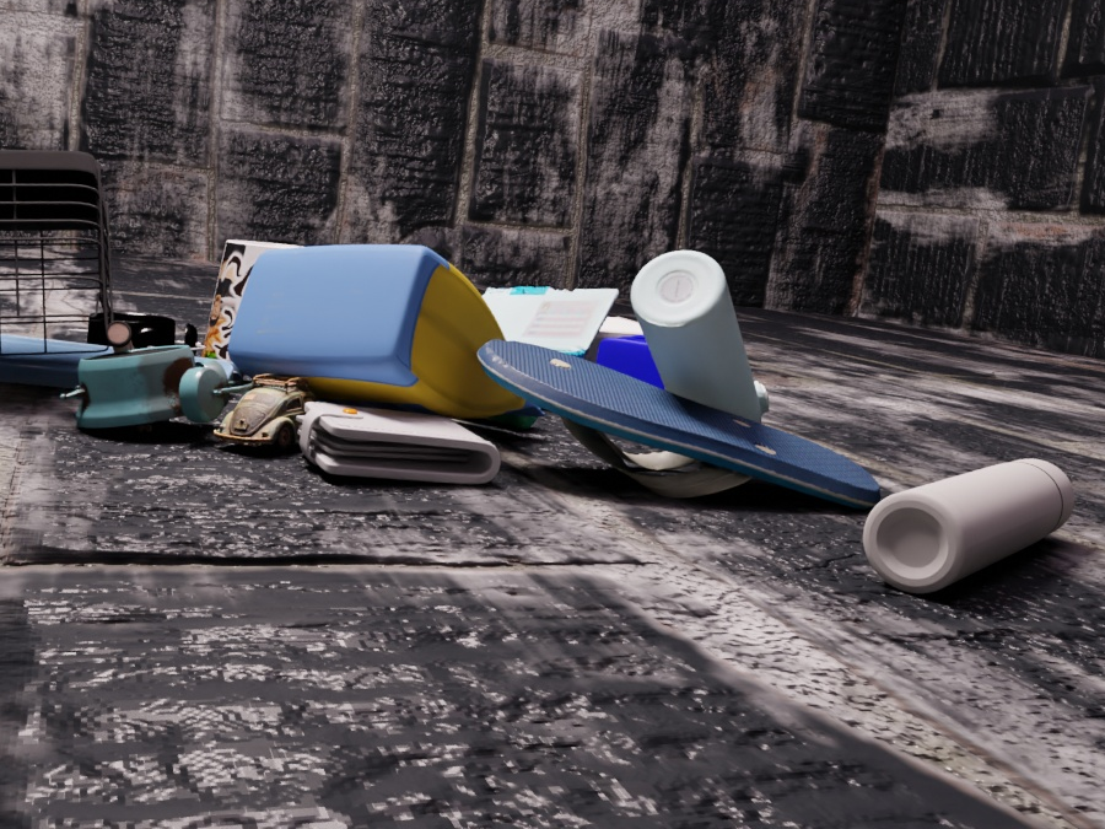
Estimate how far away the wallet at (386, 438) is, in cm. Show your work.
Opposite edges: (298, 435), (500, 459)
True size across the line of sight ≈ 13.5 cm
Size in the image = √((500 − 298)² + (459 − 435)²) = 203 px
Focal length ≈ 1130 px
Distance = focal length × true size ÷ size in the image = 1130 × 13.5 ÷ 203 = 75.1 cm
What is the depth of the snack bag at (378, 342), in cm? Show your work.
Opposite edges: (228, 357), (525, 403)
True size across the line of sight ≈ 22.7 cm
Size in the image = √((525 − 228)² + (403 − 357)²) = 301 px
Distance = focal length × true size ÷ size in the image = 1130 × 22.7 ÷ 301 = 85.2 cm
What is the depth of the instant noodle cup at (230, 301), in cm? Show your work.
Opposite edges: (278, 242), (205, 357)
True size across the line of sight ≈ 13.5 cm
Size in the image = √((278 − 205)² + (357 − 242)²) = 136 px
Distance = focal length × true size ÷ size in the image = 1130 × 13.5 ÷ 136 = 112.2 cm
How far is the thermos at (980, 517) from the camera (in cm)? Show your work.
Opposite edges: (865, 555), (1074, 492)
True size across the line of sight ≈ 12.7 cm
Size in the image = √((1074 − 865)² + (555 − 492)²) = 218 px
Distance = focal length × true size ÷ size in the image = 1130 × 12.7 ÷ 218 = 65.8 cm
